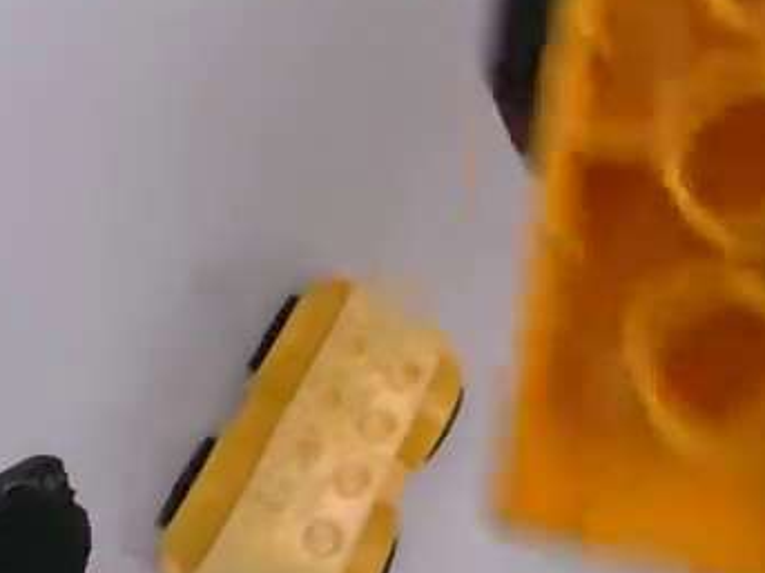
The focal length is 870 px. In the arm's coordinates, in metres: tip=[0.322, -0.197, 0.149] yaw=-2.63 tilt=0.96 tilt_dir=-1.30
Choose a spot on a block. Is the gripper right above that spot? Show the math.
Block: at (743, 190)
Going straight down, the gripper lands at: (498, 511)
Gap right in the picture ≈ 0.008 m
Gap up in the picture ≈ 0.020 m
Picture right, in the arm's axes = (cos(yaw), sin(yaw)) = (cos(-2.63), sin(-2.63)) = (-0.872, -0.490)
Picture up, in the arm's axes = (-sin(yaw), cos(yaw)) = (0.490, -0.872)
Move = gap right * picture right + gap up * picture up = 0.008 * (-0.872, -0.490) + 0.020 * (0.490, -0.872) = (0.003, -0.021) m
Goal = tip + move = (0.322, -0.197) + (0.003, -0.021) = (0.325, -0.218) m
Distance to move = sqrt(0.003^2 + (-0.021)^2) = 0.021 m
Lined up (within 0.02 m)? 0.021 >= 0.02, so no
